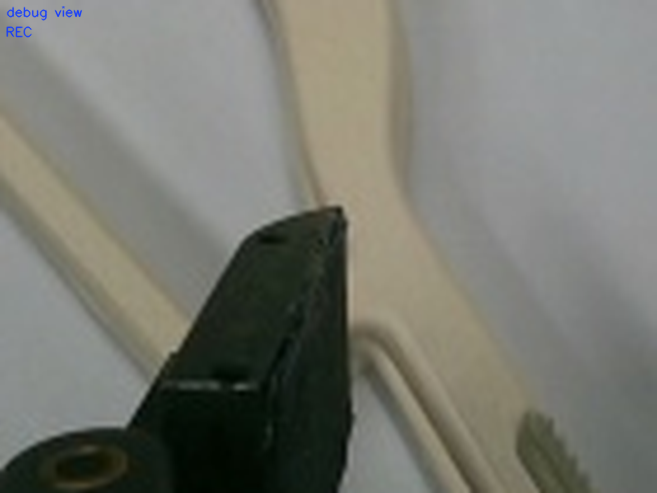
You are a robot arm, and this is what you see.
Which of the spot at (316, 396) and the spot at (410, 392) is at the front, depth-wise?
Of the spot at (410, 392) and the spot at (316, 396), the one nearer the lens is the spot at (316, 396).
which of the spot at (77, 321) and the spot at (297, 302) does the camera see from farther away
Depth comparison of the spot at (77, 321) and the spot at (297, 302): the farther is the spot at (77, 321).
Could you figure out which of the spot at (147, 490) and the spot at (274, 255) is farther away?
Of the spot at (147, 490) and the spot at (274, 255), the one sitting further away is the spot at (274, 255).
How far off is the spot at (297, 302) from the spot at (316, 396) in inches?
distance from the spot at (316, 396) to the spot at (297, 302) is roughly 0.3 inches
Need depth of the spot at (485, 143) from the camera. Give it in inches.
The spot at (485, 143) appears at a camera distance of 5.8 inches.
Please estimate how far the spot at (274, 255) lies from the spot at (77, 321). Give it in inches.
The spot at (77, 321) lies at a distance from the spot at (274, 255) of about 2.6 inches.
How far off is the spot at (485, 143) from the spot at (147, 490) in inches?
The estimated distance from the spot at (485, 143) to the spot at (147, 490) is 3.7 inches.
